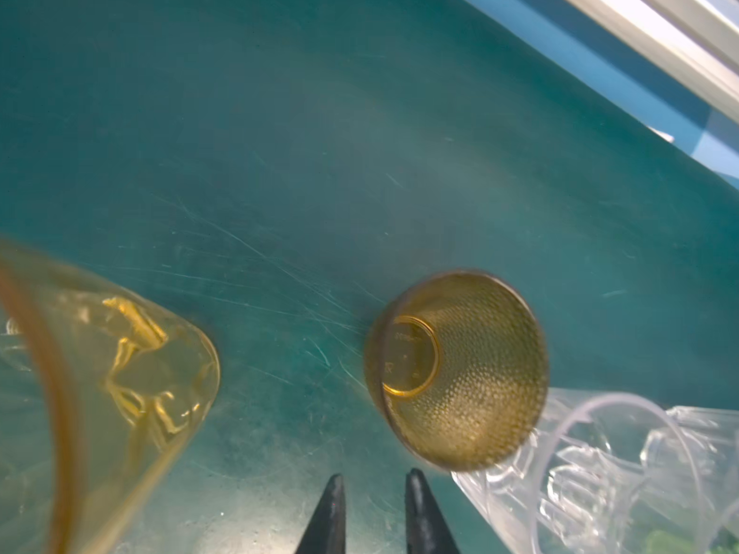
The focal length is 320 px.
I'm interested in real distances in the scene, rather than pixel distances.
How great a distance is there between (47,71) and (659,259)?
0.414 meters

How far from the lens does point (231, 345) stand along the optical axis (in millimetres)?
175

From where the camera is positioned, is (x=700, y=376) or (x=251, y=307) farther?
(x=700, y=376)

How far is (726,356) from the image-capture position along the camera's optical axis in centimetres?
24.9

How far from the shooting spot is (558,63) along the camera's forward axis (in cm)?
25.3

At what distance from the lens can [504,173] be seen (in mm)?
231

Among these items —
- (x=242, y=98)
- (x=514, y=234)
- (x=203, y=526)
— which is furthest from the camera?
(x=514, y=234)

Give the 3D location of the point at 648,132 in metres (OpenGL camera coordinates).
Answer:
(0.228, 0.109, -0.265)

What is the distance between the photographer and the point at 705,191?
27.0 cm

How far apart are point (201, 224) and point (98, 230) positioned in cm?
4.9

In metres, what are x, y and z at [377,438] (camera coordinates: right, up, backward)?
(0.005, -0.091, -0.183)

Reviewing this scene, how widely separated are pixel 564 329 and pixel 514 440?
132 millimetres

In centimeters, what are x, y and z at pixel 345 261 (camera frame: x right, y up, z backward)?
(-1.5, 0.8, -19.6)

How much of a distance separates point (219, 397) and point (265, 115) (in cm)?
15.5

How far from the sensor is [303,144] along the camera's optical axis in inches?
7.95

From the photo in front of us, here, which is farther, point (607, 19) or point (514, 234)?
point (514, 234)

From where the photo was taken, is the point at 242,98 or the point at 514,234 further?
the point at 514,234

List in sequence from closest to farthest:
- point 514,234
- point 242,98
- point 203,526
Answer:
point 203,526 → point 242,98 → point 514,234

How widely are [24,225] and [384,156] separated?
195mm

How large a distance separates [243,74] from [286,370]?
166 millimetres

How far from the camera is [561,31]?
0.236 meters

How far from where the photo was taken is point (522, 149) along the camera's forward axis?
9.32 inches

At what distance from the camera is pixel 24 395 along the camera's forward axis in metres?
0.152
